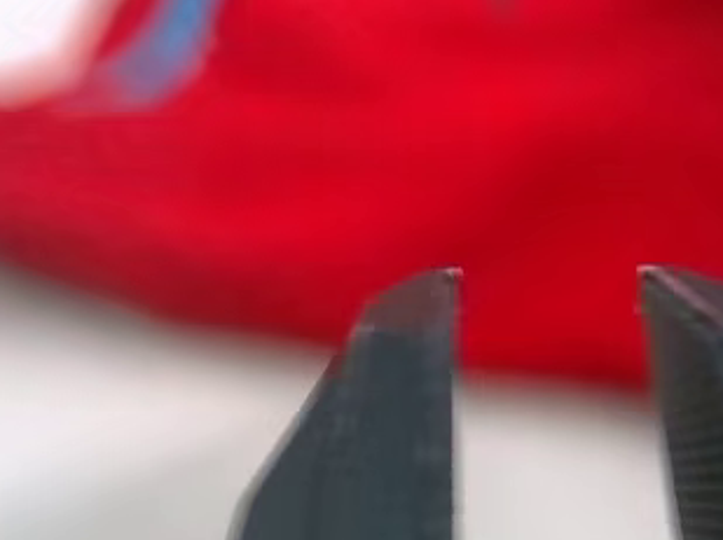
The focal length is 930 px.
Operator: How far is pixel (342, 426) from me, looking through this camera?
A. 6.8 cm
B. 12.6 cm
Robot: A
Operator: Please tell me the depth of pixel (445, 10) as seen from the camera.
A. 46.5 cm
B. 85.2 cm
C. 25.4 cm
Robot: C
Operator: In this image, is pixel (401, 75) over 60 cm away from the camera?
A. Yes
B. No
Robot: B
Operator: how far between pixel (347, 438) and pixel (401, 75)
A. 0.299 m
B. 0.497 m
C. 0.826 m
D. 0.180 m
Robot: D
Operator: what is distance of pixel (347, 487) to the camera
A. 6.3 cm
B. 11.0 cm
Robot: A
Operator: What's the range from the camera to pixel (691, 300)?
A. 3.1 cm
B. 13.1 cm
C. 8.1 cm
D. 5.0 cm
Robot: C
